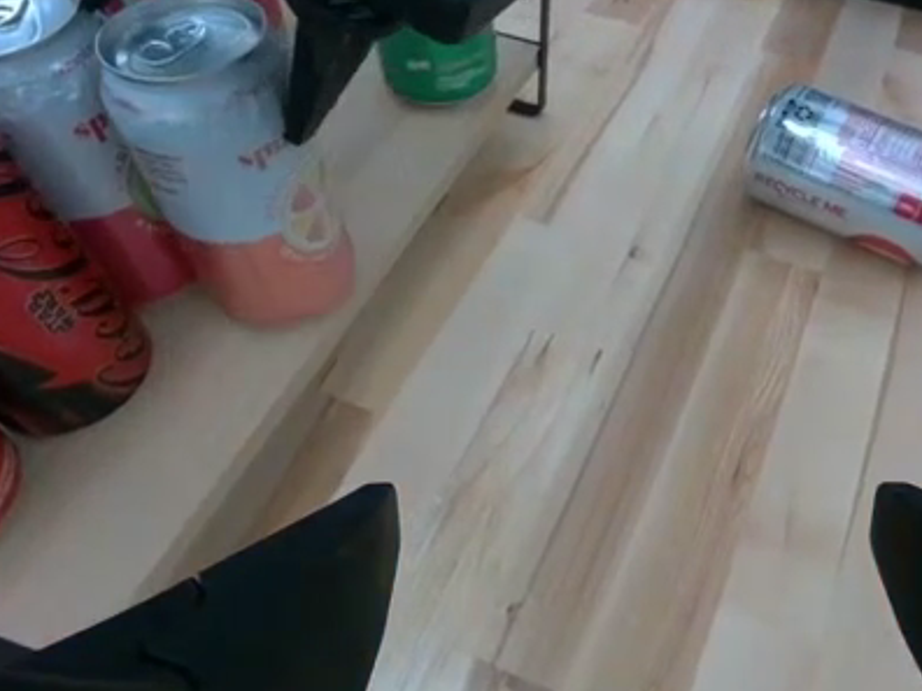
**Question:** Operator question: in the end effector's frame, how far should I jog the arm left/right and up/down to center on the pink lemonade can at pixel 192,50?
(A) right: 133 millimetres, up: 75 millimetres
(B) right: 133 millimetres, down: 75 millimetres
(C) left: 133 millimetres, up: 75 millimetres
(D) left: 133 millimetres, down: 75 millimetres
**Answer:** (C) left: 133 millimetres, up: 75 millimetres

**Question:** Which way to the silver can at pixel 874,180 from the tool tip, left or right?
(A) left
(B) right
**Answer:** (B) right

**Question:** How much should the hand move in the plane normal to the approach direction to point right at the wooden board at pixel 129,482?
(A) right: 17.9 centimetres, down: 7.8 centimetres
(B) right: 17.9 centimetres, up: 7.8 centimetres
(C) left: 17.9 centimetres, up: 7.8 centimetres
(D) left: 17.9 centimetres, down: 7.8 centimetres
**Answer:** (D) left: 17.9 centimetres, down: 7.8 centimetres

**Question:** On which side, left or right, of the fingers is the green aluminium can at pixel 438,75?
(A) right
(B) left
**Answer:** (B) left

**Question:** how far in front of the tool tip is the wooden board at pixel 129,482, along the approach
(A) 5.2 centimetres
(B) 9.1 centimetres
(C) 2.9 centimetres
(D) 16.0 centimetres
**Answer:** (D) 16.0 centimetres

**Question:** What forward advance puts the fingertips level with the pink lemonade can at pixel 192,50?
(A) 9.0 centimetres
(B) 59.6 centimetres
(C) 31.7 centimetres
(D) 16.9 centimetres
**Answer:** (D) 16.9 centimetres

